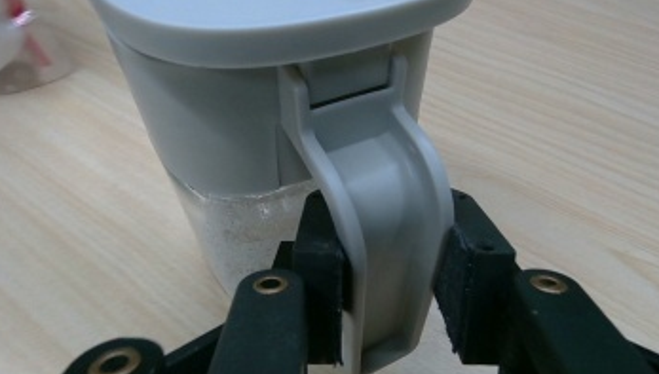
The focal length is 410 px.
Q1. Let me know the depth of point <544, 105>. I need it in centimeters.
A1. 23.2 centimeters

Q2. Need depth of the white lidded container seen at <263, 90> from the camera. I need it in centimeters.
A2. 7.3 centimeters

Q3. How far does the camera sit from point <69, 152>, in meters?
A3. 0.203 meters

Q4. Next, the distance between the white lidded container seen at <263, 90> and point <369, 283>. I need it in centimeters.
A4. 4.5 centimeters

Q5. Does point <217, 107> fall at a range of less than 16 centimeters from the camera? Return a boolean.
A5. True

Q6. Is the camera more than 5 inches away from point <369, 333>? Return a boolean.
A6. False

